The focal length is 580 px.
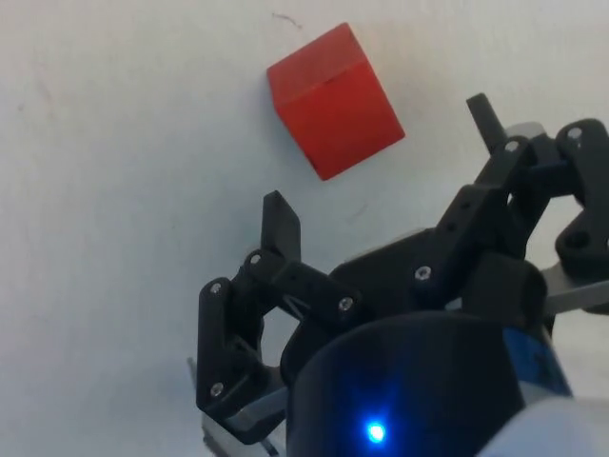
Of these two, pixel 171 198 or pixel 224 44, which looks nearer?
pixel 224 44

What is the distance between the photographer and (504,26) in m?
0.31

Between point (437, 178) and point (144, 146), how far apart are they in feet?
0.59

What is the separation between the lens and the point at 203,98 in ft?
1.03

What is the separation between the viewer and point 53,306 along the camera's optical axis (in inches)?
15.30

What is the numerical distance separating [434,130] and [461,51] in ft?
0.16

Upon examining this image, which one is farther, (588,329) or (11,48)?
(588,329)

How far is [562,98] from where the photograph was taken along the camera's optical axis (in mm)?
346

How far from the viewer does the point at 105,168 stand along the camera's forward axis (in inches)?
13.09

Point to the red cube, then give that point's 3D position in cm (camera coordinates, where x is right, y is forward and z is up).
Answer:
(335, 100), at (1.4, 27.0, 6.5)

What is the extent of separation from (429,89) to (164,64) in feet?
0.48

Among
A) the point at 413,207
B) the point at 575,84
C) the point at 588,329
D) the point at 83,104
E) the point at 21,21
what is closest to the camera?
the point at 21,21

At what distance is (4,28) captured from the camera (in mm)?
280

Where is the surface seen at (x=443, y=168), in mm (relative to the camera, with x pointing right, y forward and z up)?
(86, 365, 44)

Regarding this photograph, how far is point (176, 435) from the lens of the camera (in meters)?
0.49

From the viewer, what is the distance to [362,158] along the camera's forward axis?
0.29 metres

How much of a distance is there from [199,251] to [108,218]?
0.195ft

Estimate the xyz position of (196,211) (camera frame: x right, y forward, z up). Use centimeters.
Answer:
(-6.8, 35.9, 1.7)
